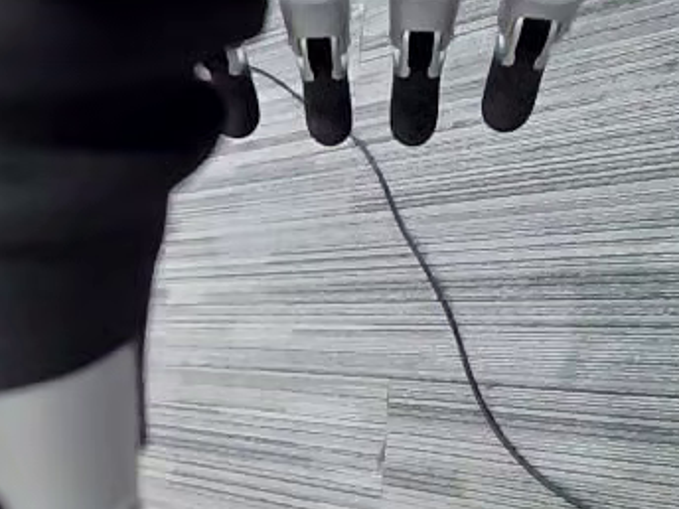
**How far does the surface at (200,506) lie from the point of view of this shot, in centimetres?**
The camera is separated from the surface at (200,506) by 78.5 centimetres.

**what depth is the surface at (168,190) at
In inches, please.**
The surface at (168,190) lies at roughly 2.5 inches from the camera.

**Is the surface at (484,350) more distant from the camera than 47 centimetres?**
Yep

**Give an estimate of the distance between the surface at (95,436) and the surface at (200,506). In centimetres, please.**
The surface at (200,506) lies at a distance from the surface at (95,436) of about 78.4 centimetres.

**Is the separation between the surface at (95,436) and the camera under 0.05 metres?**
Nope

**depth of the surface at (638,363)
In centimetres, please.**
From the lens, the surface at (638,363) is about 51.6 centimetres away.

